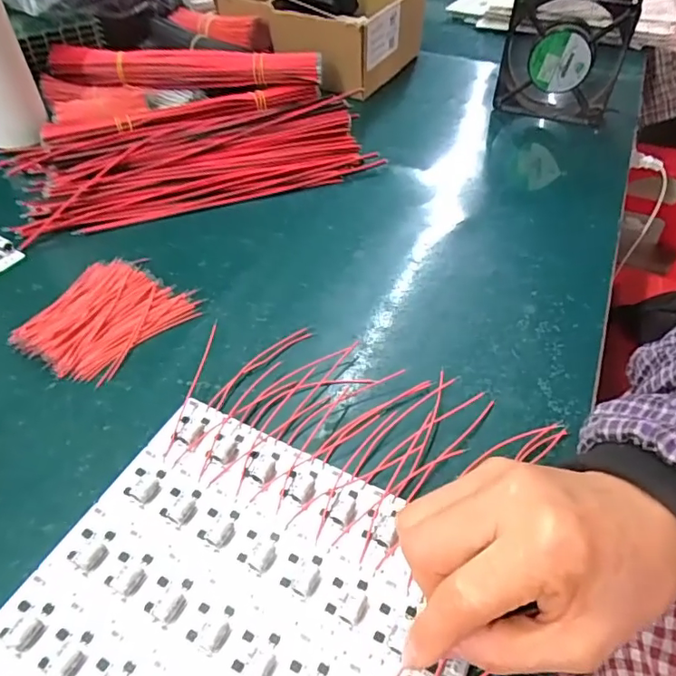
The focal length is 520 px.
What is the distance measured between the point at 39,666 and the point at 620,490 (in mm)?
267

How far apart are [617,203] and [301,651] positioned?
1.495ft

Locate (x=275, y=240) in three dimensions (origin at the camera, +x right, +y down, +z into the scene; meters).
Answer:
(-0.055, -0.086, 0.458)

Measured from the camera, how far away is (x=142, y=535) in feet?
0.89

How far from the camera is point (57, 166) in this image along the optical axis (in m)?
0.47

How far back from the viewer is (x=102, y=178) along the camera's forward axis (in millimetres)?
473

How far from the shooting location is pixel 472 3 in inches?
32.13

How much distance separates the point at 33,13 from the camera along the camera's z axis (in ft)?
1.83

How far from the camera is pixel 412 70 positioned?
677mm

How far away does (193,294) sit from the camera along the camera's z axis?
0.40 m

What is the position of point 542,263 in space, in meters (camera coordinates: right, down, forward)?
(0.166, -0.061, 0.421)

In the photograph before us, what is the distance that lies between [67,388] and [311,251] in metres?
0.22

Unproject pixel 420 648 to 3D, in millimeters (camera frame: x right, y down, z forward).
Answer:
(33, 126, 211)

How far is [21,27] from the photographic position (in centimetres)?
56.3

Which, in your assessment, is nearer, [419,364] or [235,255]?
[419,364]

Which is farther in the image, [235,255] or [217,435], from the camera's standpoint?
[235,255]

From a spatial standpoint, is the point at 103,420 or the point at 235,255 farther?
the point at 235,255

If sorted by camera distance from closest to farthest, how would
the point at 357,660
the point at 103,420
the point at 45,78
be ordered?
the point at 357,660, the point at 103,420, the point at 45,78

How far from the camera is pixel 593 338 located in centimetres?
36.4

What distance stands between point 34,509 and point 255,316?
18.4 cm

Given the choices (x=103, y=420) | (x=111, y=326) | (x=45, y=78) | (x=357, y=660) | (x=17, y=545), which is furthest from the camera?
(x=45, y=78)

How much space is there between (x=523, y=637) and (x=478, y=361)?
182mm

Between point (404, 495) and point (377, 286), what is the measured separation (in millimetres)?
171
